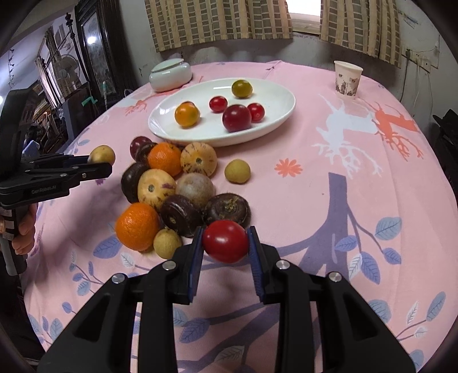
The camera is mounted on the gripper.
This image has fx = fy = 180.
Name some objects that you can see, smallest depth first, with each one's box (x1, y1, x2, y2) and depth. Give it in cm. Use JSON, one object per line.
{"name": "dark brown water chestnut", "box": [160, 195, 203, 238], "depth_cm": 14.5}
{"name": "dark brown water chestnut", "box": [204, 193, 251, 228], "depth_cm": 15.4}
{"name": "brown round fruit", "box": [175, 173, 215, 210], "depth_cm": 16.6}
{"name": "brown round fruit", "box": [137, 169, 176, 211], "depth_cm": 17.1}
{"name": "dark brown water chestnut", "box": [121, 162, 149, 203], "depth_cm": 17.7}
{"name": "dark brown water chestnut", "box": [135, 142, 157, 164], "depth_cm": 21.4}
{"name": "orange tomato", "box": [175, 101, 200, 128], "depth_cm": 25.6}
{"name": "paper cup", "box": [334, 61, 363, 96], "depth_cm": 25.6}
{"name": "white plate", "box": [148, 78, 296, 147], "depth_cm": 28.2}
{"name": "white ceramic jar", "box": [149, 59, 192, 92], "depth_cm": 41.9}

